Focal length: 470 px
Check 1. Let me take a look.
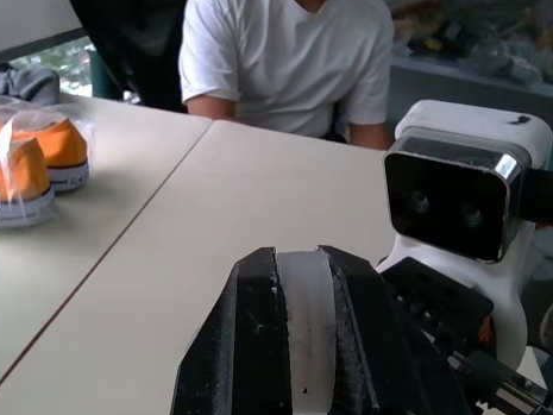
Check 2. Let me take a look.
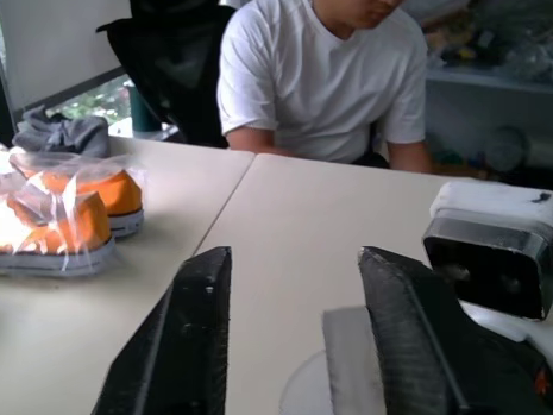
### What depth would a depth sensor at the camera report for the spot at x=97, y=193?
The spot at x=97, y=193 sits about 453mm away.

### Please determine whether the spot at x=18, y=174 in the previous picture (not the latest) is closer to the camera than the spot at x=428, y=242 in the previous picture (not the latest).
no

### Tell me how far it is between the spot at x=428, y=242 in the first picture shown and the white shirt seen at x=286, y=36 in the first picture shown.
Approximately 865mm.

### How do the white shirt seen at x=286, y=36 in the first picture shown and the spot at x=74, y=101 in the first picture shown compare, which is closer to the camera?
It looks like the spot at x=74, y=101 in the first picture shown is nearer.

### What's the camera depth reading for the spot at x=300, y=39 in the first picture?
The spot at x=300, y=39 in the first picture sits about 971mm away.

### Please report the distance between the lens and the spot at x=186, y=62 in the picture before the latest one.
Somewhere near 934mm.

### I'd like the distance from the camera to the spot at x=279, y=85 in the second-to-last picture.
Estimated at 1001mm.

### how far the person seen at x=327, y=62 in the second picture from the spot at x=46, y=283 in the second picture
737mm

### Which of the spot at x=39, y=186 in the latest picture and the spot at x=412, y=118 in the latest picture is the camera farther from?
That's the spot at x=412, y=118 in the latest picture.

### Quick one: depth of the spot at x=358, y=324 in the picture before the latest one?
Depth: 69mm.

